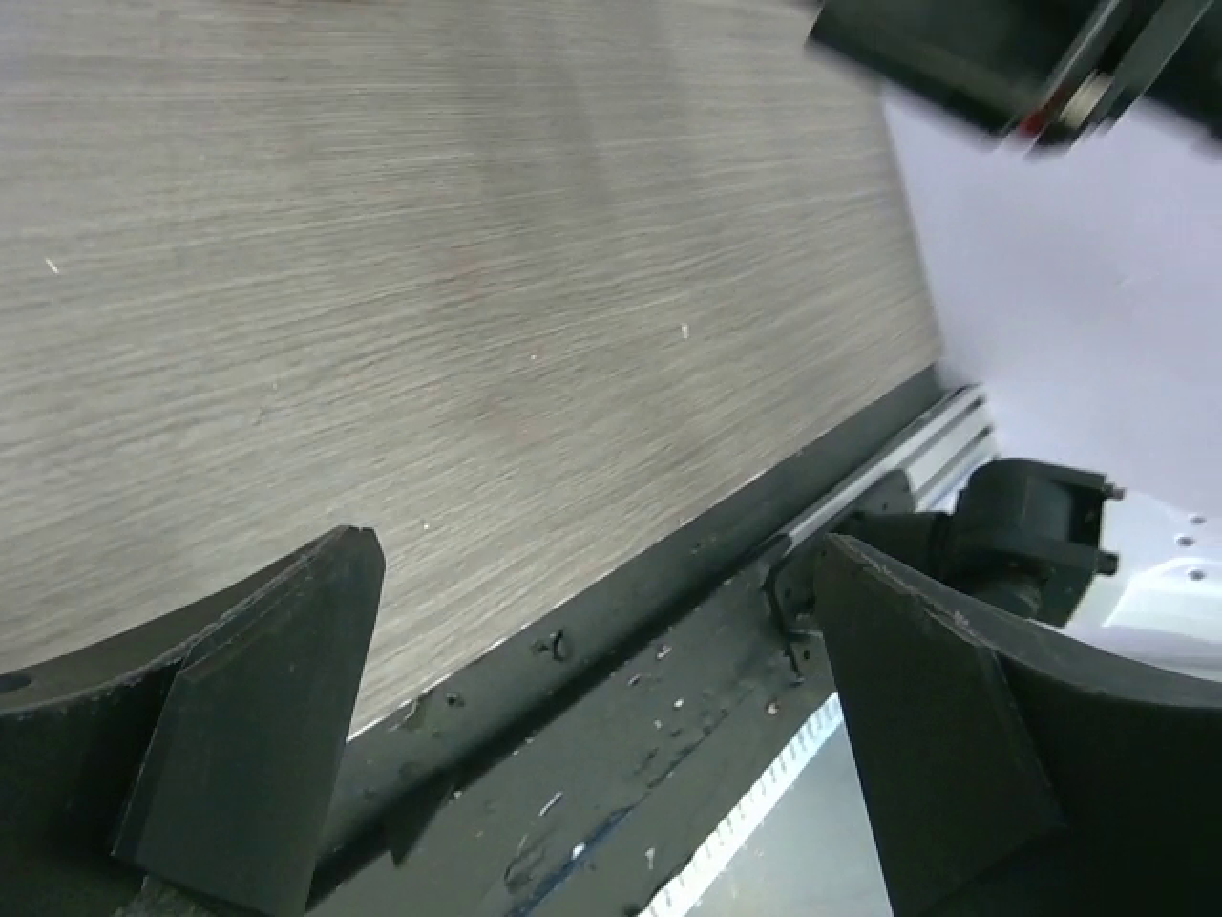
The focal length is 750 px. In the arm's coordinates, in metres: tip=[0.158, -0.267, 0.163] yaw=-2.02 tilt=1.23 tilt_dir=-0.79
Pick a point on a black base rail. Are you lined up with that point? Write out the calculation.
Black base rail: at (631, 767)
Spot straight below the gripper: (293, 583)
Error right in the image ≈ 0.164 m
Error up in the image ≈ -0.078 m
Image right, in the arm's axes = (cos(yaw), sin(yaw)) = (cos(-2.02), sin(-2.02)) = (-0.434, -0.901)
Image up, in the arm's axes = (-sin(yaw), cos(yaw)) = (0.901, -0.434)
Move = error right · image right + error up · image up = 0.164 · (-0.434, -0.901) + (-0.078) · (0.901, -0.434) = (-0.141, -0.114) m
Goal = tip + move = (0.158, -0.267) + (-0.141, -0.114) = (0.017, -0.381) m
Length of the move = √((-0.141)² + (-0.114)²) = 0.181 m
Lined up (within 0.02 m)? 0.181 ≥ 0.02, so no
